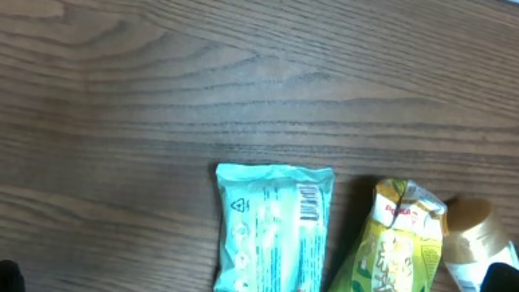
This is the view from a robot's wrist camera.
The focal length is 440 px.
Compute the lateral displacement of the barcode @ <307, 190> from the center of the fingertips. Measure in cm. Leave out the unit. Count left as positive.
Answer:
-4.2
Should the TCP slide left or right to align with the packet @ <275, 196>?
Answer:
right
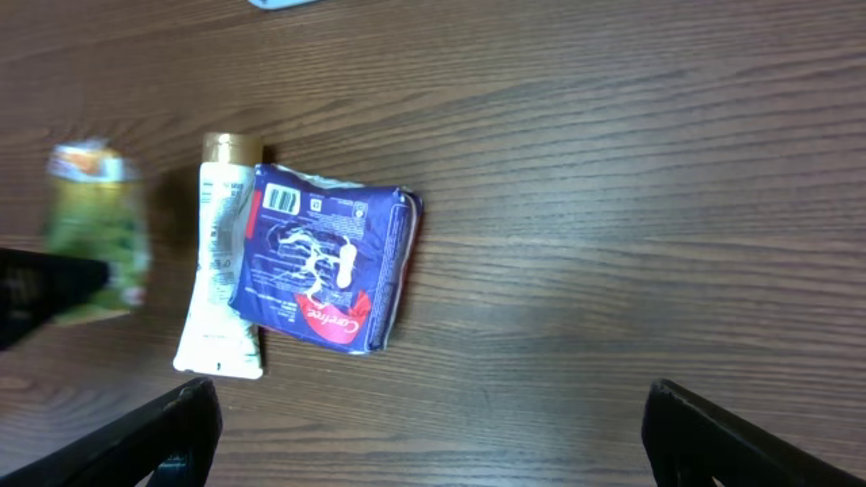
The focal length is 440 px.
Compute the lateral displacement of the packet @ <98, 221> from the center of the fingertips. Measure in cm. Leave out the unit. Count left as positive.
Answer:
+25.4
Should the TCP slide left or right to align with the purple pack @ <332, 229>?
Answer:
left
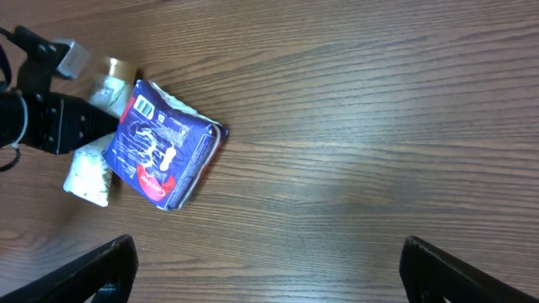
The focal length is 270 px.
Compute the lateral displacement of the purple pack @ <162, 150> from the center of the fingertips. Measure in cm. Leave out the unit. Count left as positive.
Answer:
+13.0
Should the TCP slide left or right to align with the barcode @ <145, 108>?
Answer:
left
